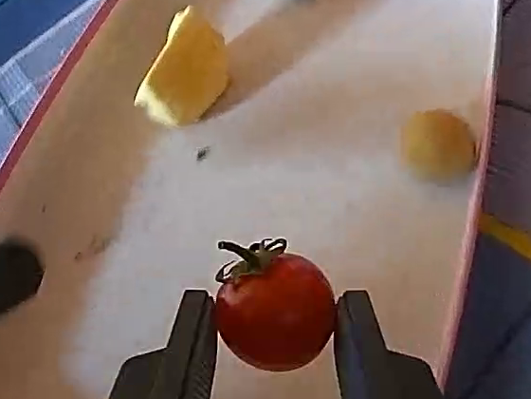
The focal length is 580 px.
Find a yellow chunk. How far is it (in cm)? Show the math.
Position in the image: (188, 77)
Edge pixels: (164, 125), (212, 27)
Size in pixels = √((212 − 164)² + (125 − 27)²) = 109 px
Real size ≈ 4.6 cm
Distance = focal length × real size / size in pixels = 580 × 4.6 / 109 = 24.5 cm
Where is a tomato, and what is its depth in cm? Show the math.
Position in the image: (277, 309)
Edge pixels: (215, 305), (335, 305)
Size in pixels = 335 − 215 = 120 px
Real size ≈ 2.4 cm
Distance = focal length × real size / size in pixels = 580 × 2.4 / 120 = 11.6 cm
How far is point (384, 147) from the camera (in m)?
0.22
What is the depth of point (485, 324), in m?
0.17
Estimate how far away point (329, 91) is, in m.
0.25
